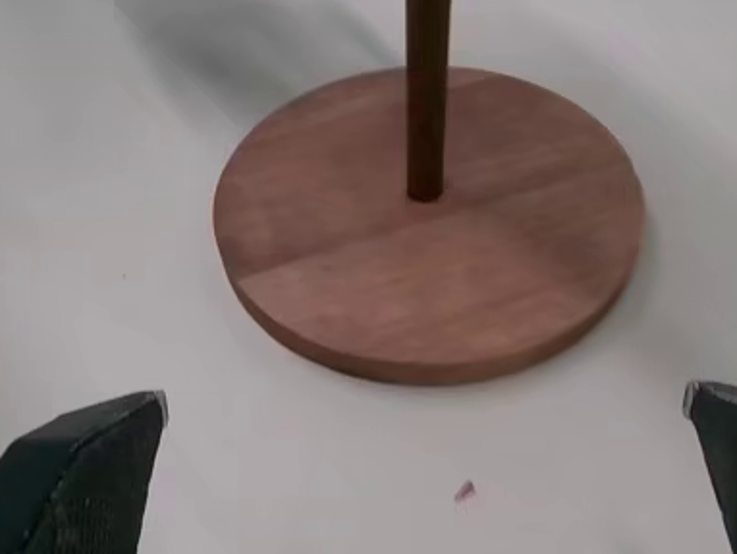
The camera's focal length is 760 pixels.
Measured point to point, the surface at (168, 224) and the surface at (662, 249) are seventeen centimetres apart.
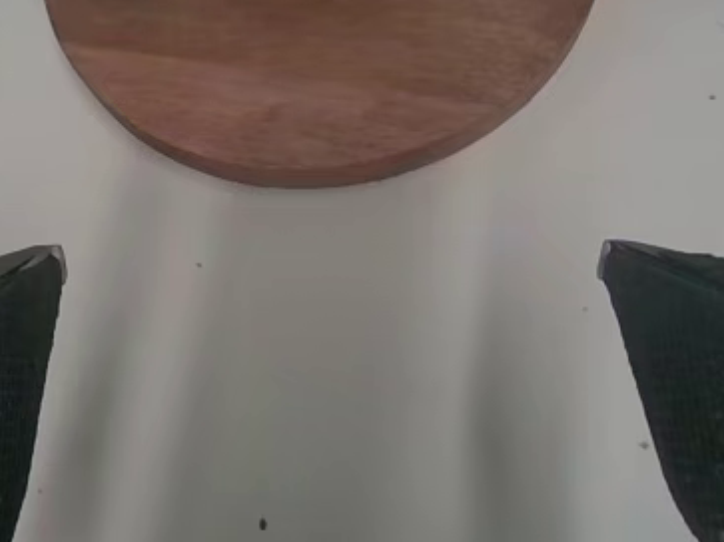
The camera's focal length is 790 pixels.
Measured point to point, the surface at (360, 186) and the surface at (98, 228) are six centimetres apart.
